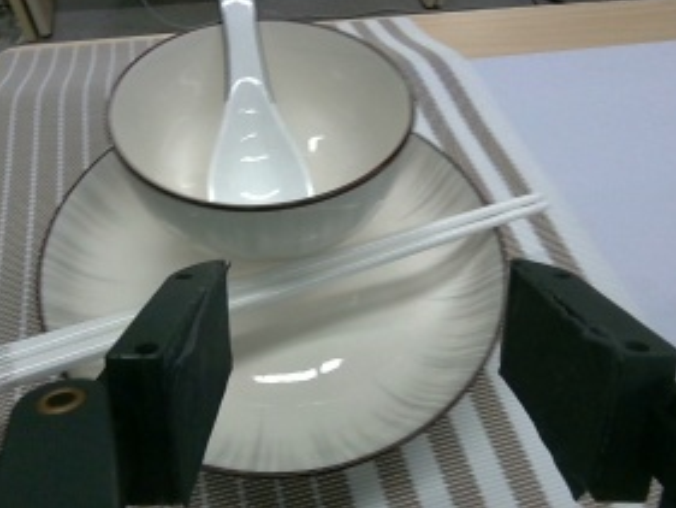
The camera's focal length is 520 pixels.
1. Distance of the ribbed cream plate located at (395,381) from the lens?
19.9 cm
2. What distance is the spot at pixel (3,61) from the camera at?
34.7 cm
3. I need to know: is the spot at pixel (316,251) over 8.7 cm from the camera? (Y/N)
Y
